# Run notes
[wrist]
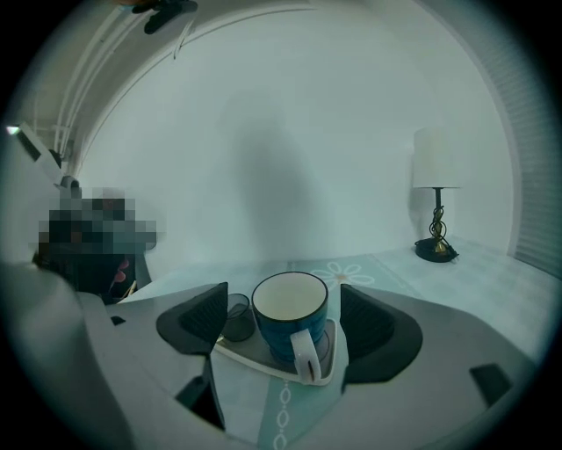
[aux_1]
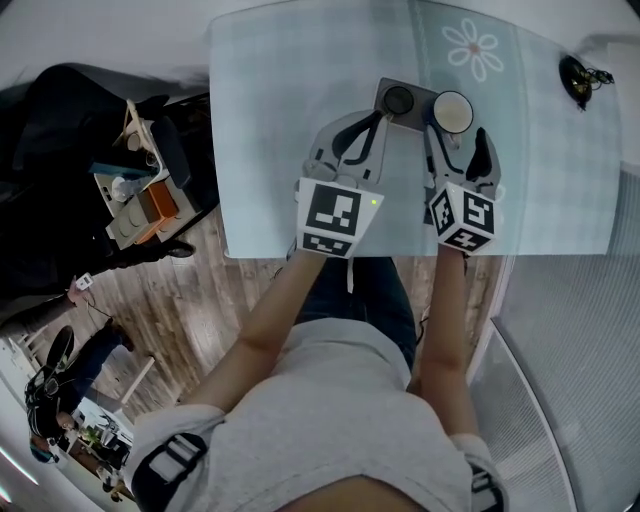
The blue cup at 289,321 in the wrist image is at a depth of four inches.
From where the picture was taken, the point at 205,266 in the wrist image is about seventeen inches away.
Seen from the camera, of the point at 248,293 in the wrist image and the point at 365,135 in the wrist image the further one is the point at 365,135 in the wrist image.
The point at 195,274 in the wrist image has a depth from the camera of fifteen inches.
